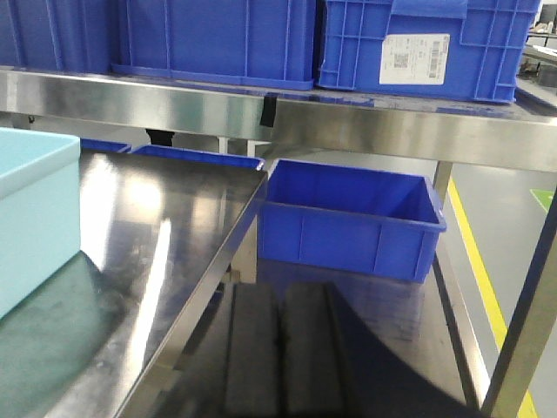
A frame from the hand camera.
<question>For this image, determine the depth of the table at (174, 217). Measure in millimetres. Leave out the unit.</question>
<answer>458</answer>
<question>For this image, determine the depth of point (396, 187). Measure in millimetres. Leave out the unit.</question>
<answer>1265</answer>
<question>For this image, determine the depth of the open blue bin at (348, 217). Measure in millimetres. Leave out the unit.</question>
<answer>1033</answer>
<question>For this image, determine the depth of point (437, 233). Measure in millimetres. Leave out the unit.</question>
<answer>976</answer>
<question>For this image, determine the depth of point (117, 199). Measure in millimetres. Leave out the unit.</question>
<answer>489</answer>
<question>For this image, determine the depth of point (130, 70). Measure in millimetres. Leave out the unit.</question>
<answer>738</answer>
